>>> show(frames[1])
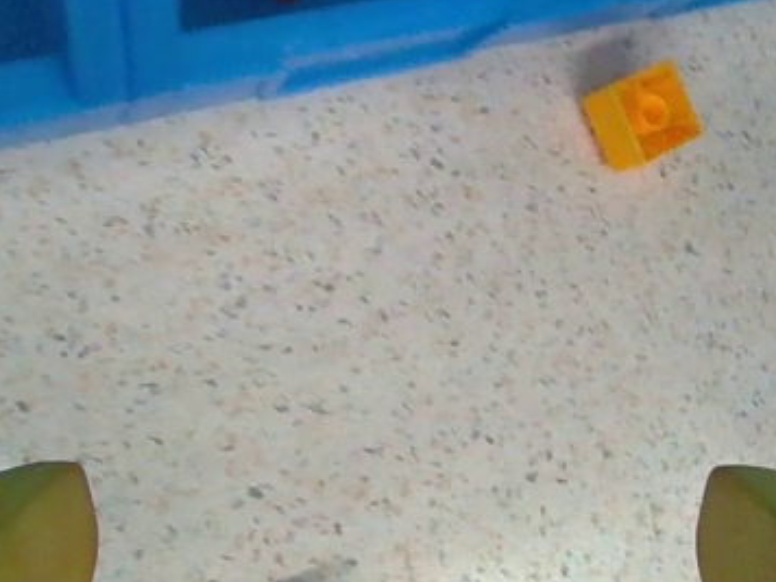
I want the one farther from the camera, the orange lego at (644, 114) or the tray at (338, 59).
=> the orange lego
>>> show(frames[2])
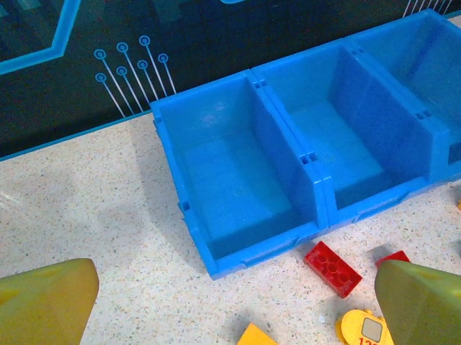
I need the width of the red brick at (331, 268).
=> approx. 3.5 centimeters
